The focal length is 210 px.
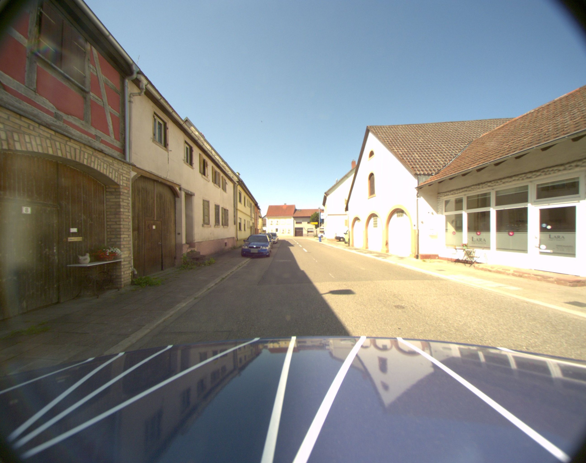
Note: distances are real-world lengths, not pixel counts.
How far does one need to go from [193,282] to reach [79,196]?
3.65 metres

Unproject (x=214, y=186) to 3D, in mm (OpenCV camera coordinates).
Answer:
(-5241, -3092, 13529)

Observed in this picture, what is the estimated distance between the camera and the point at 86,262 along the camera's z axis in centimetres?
467

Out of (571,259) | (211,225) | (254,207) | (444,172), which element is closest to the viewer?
(571,259)

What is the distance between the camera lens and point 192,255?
31.2 ft

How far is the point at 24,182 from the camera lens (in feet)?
12.0

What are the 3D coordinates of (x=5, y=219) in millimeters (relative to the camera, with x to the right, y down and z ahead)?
(-4740, -232, 3376)

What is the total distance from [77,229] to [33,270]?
3.75 feet

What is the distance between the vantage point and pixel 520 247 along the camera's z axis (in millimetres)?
7273

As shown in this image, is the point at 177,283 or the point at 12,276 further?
the point at 177,283

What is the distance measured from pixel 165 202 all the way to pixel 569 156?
13.4m

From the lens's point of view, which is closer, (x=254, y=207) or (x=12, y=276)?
(x=12, y=276)

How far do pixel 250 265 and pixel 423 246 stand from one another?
9.21m

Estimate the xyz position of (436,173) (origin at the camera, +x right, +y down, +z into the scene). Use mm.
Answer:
(7526, -3191, 10887)

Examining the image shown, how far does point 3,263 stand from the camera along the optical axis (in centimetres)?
337

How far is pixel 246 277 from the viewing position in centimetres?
790

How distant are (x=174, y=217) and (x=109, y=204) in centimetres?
373

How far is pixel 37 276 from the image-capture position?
3846 millimetres

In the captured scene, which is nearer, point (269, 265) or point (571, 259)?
point (571, 259)

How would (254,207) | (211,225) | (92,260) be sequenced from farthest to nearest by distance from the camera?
1. (254,207)
2. (211,225)
3. (92,260)

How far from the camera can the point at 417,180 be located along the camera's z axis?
36.5ft

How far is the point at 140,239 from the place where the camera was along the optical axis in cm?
669

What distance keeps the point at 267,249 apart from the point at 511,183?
11.2 metres
